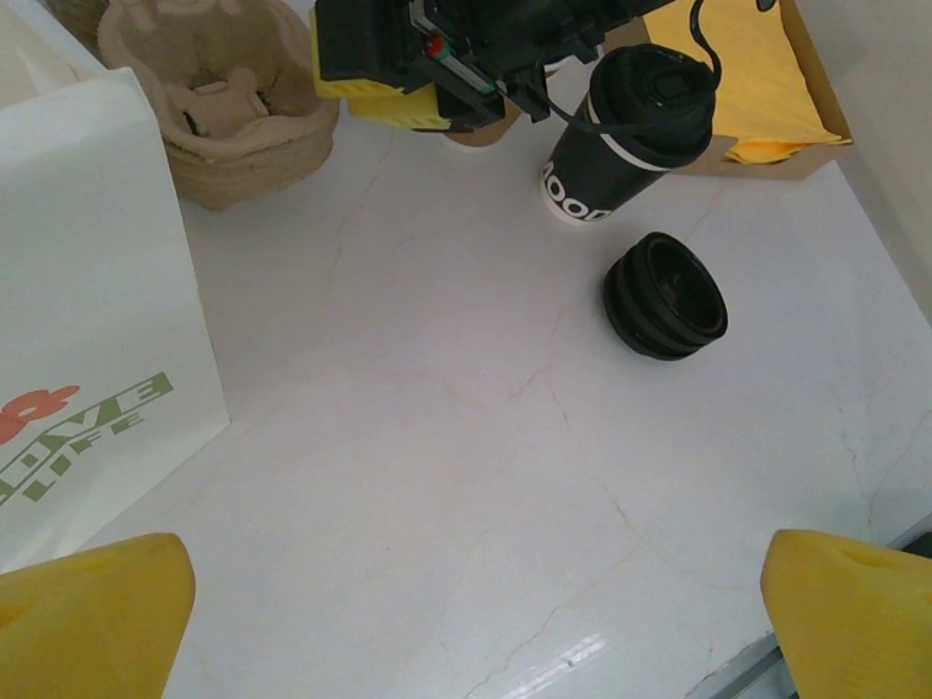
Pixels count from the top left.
**Question:** Along the approach direction, how far is the white paper bag at (111, 396) past the fingertips? Use centimeters. Just the number.
**Answer:** 8.5

**Question:** How far to the side of the end effector does the white paper bag at (111, 396) lie? Use centimeters. Just the number. Positive means right.
**Answer:** -11.4

